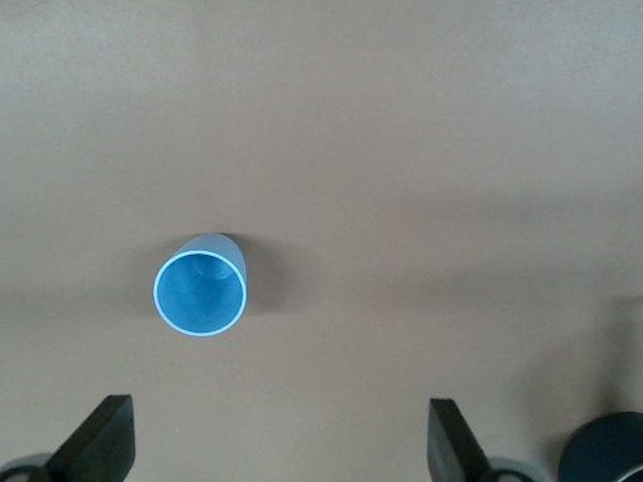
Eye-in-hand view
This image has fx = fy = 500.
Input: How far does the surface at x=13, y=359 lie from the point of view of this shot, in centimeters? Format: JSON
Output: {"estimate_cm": 55.8}
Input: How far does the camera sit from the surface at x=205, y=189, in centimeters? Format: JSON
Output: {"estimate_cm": 51.2}
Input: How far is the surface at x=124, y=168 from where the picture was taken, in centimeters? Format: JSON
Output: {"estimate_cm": 50.4}
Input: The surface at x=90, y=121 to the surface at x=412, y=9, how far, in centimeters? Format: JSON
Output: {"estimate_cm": 33.1}
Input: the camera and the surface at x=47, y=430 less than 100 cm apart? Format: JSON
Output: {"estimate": true}
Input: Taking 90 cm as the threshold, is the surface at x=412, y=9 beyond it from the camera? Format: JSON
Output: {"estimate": false}
